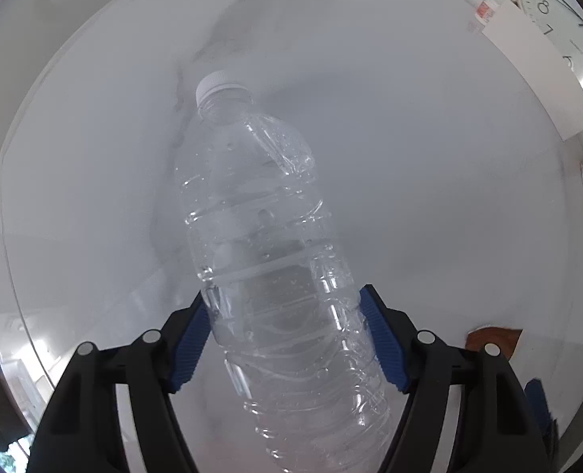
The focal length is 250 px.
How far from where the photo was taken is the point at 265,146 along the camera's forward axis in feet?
0.466

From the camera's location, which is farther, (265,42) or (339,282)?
(265,42)

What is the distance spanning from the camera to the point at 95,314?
13.4 cm

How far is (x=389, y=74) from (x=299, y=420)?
261 millimetres

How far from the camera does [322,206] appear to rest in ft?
0.456

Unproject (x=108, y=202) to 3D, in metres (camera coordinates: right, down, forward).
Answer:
(-0.135, -0.024, 0.143)

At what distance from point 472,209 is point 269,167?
145 mm

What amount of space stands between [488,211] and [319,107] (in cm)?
14.8

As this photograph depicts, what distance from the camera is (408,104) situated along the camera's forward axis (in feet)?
0.493

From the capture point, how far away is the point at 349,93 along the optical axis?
15.1 centimetres

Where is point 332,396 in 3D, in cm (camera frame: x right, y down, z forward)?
(2.6, 10.1, 13.0)

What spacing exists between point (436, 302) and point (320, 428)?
0.371 ft

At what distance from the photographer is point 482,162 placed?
14.6 centimetres

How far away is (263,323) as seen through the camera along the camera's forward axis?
132 mm

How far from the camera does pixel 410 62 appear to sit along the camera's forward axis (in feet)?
0.511

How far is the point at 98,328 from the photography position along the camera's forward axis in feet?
0.436

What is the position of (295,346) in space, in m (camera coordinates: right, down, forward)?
(0.002, 0.063, 0.131)

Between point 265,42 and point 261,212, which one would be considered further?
point 265,42

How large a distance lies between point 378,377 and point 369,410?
0.089 ft

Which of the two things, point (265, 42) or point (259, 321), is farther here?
point (265, 42)

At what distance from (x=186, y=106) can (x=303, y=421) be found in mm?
233
